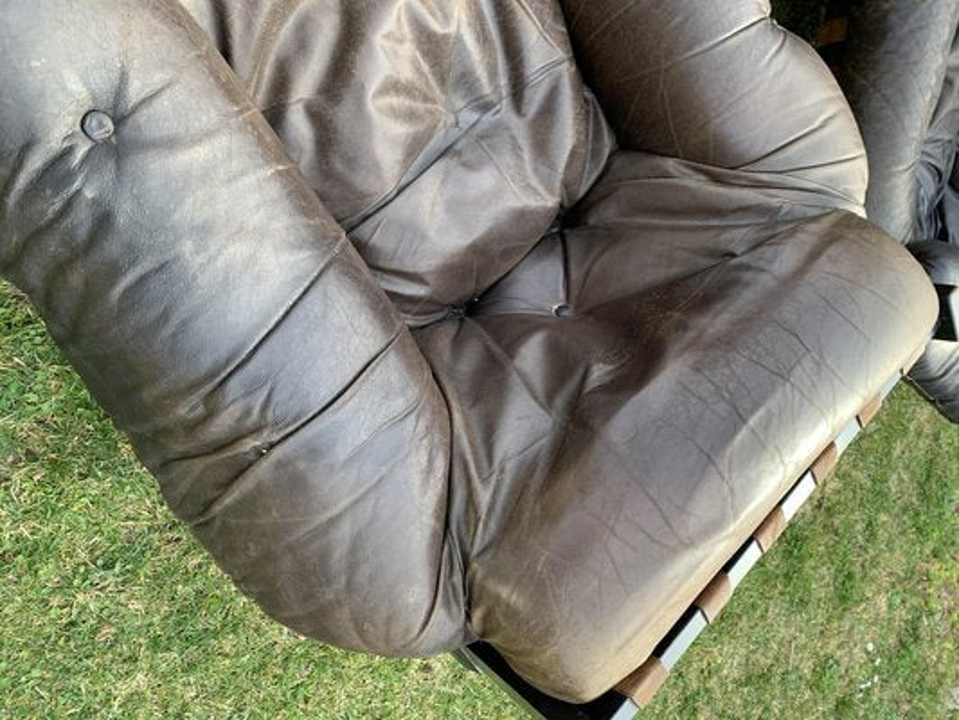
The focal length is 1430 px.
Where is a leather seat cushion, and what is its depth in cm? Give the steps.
Location: (654, 402)
Endpoints: (481, 634), (815, 191)
Size in the image = √((815 - 481)² + (634 - 191)²) = 555 px
Real size ≈ 54.0 cm
Depth = focal length × real size / size in the image = 1430 × 54.0 / 555 = 139.1 cm
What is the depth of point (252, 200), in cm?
122.9
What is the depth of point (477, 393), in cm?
146.2
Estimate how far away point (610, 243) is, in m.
1.660
